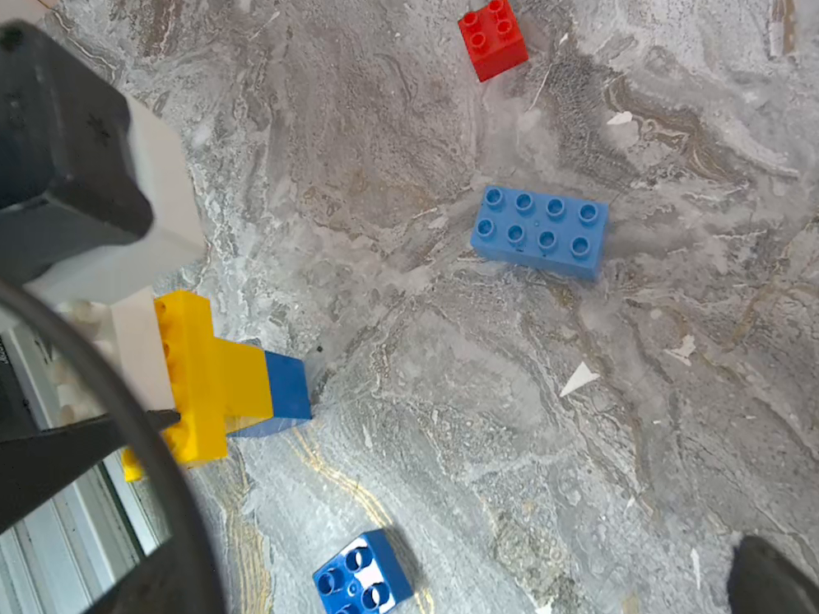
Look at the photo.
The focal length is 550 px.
- left or right: the yellow block at (x=220, y=378) position relative to gripper in the image?
[A] left [B] right
- [A] left
- If the small blue square turned studs-down is your reference, is the long blue brick at (x=540, y=230) up or down in this image?
[A] down [B] up
- [B] up
- The yellow block at (x=220, y=378) is where the small blue square turned studs-down has to end up. Which way does it move, left or right?
[A] left [B] right
- [A] left
- In the picture, is the long blue brick at (x=540, y=230) further left or further right than the yellow block at (x=220, y=378)?
[A] right [B] left
- [A] right
- Tell me whether the red square is left or right of the yellow block at (x=220, y=378) in the image.
[A] left [B] right
- [B] right
- Toward the long blue brick at (x=540, y=230) in the image: is the red square moved up or down?
[A] up [B] down
- [B] down
